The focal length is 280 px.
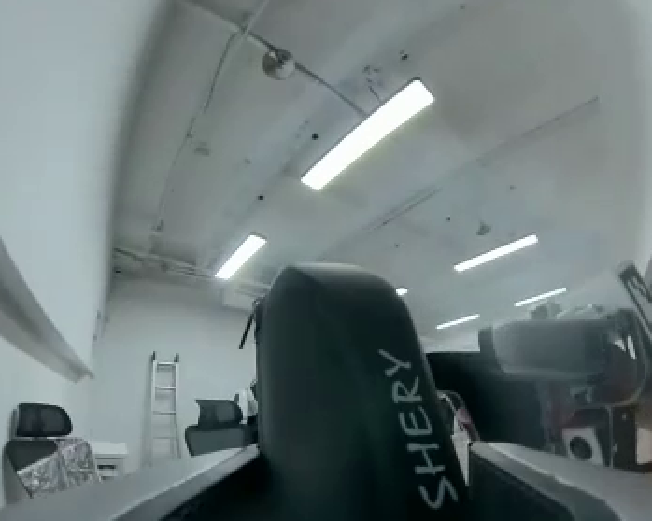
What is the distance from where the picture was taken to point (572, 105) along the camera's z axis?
192.2 cm

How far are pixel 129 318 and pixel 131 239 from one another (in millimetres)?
1356

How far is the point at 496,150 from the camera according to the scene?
101.59 inches

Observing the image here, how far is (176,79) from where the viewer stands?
184.3cm

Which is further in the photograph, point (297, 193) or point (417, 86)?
point (297, 193)

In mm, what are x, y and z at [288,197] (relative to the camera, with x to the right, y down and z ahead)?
(-439, -746, 3363)

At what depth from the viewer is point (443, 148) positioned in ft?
8.728

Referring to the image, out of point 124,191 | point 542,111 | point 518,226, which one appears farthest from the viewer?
point 518,226

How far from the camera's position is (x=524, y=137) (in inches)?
93.46

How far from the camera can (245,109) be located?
2.308 meters

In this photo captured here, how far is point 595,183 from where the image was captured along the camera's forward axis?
2.675 meters

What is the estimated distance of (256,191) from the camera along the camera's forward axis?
3.255 metres

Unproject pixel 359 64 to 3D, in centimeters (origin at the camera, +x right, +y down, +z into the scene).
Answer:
(20.9, -148.7, 197.1)

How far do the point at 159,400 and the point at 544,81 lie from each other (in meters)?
6.034

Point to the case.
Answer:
[365, 512]

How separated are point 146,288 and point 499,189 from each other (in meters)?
5.379

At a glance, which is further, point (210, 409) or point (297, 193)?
point (297, 193)

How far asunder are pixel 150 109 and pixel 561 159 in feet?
12.991
